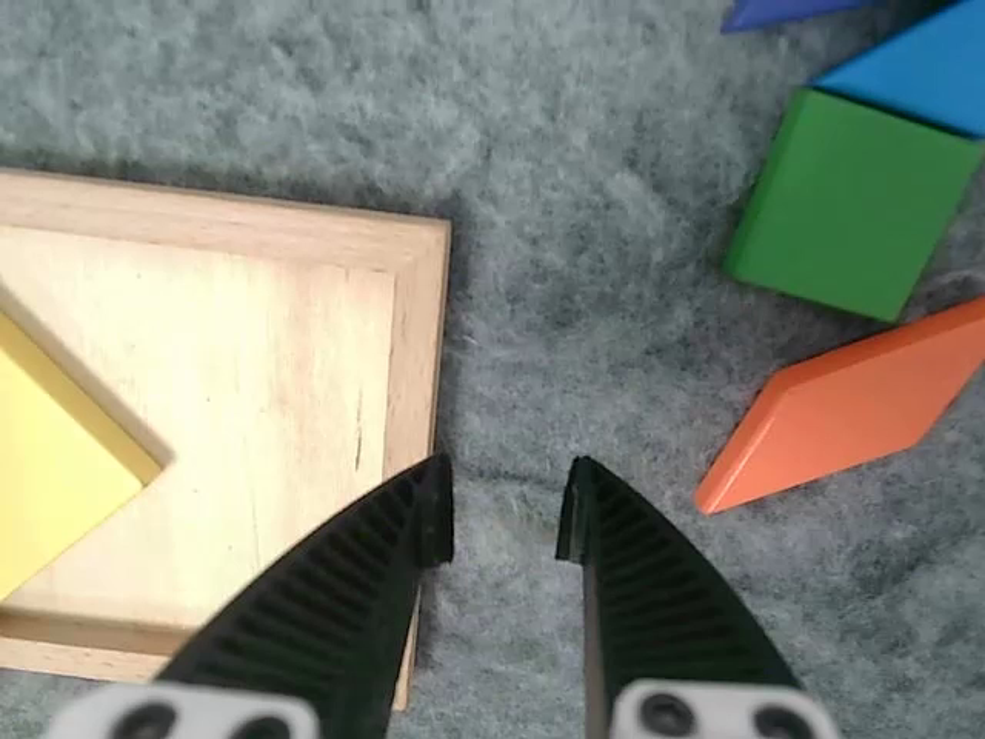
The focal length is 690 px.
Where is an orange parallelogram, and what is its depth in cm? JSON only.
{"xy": [854, 407], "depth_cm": 14.6}
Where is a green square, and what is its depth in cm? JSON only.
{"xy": [847, 208], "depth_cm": 13.1}
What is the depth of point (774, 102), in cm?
13.3
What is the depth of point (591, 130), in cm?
13.6
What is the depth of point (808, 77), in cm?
13.2
